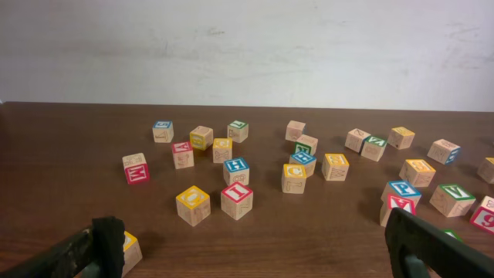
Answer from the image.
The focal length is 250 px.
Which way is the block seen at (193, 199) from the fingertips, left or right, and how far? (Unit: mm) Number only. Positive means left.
64
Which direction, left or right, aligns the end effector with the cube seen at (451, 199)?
right
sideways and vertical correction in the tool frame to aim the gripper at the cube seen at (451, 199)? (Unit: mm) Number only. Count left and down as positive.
(-270, 142)
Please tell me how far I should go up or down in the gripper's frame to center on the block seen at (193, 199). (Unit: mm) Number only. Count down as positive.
126
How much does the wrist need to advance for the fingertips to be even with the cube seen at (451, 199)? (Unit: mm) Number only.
188
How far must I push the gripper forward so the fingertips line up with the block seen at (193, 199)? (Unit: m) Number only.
0.169
